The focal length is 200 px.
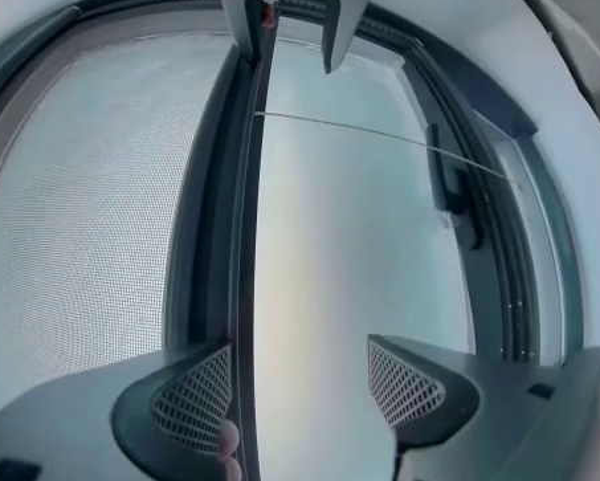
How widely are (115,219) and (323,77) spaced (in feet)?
1.204

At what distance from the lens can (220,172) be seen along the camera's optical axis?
0.112 meters

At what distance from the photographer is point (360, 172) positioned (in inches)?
9.35

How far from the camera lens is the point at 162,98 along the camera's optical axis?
0.209 meters

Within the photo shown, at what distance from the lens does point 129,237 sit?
156mm

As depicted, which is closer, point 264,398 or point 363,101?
point 264,398

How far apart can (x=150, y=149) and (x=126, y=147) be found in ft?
0.113

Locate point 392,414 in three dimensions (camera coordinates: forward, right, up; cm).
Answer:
(6.4, 3.9, -7.3)

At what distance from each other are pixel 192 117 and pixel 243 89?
0.125m

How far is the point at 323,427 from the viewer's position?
0.145m

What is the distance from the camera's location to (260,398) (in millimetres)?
144

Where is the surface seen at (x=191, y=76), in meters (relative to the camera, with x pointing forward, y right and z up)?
(0.231, -0.163, 0.250)

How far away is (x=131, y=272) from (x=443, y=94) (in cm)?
51.0

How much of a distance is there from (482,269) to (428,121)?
26.6 centimetres

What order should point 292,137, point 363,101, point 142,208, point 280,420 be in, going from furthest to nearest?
point 363,101 → point 292,137 → point 142,208 → point 280,420

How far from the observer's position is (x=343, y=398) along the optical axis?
0.517 feet

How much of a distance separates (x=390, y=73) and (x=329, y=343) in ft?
1.774

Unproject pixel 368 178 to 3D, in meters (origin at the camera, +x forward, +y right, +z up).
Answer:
(0.238, 0.086, 0.078)

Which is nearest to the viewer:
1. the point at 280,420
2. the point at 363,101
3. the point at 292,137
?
the point at 280,420

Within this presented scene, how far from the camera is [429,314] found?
8.01 inches

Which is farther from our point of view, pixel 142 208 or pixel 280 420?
pixel 142 208

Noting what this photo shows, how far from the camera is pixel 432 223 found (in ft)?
0.798

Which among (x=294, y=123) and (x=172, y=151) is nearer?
(x=172, y=151)
